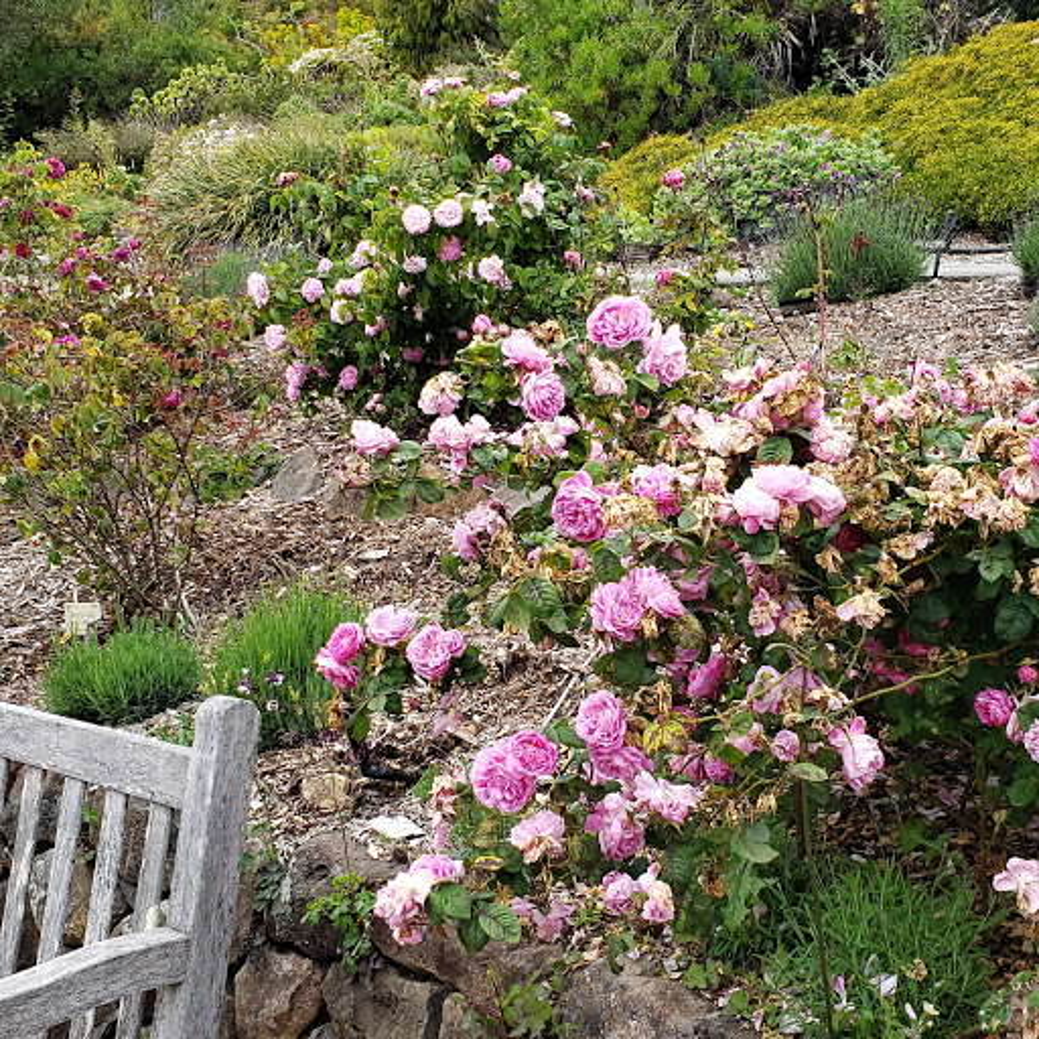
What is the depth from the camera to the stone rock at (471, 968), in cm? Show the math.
Edges: (370, 930), (559, 959)
Physical size across the line of sight ≈ 35.6 cm
Size in the image = √((559 − 370)² + (959 − 930)²) = 191 px
Focal length ≈ 1270 px
Distance = focal length × physical size / size in the image = 1270 × 35.6 / 191 = 236.7 cm
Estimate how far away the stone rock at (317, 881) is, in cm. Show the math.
Edges: (351, 836), (281, 945)
Physical size across the line of sight ≈ 27.0 cm
Size in the image = √((351 − 281)² + (945 − 836)²) = 130 px
Distance = focal length × physical size / size in the image = 1270 × 27.0 / 130 = 263.8 cm
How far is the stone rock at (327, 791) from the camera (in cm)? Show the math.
Edges: (299, 789), (353, 789)
Physical size across the line of sight ≈ 12.3 cm
Size in the image = 353 − 299 = 54 px
Distance = focal length × physical size / size in the image = 1270 × 12.3 / 54 = 289.3 cm
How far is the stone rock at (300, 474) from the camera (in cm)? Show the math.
Edges: (298, 448), (298, 500)
Physical size across the line of sight ≈ 20.9 cm
Size in the image = 500 − 448 = 52 px
Distance = focal length × physical size / size in the image = 1270 × 20.9 / 52 = 510.4 cm
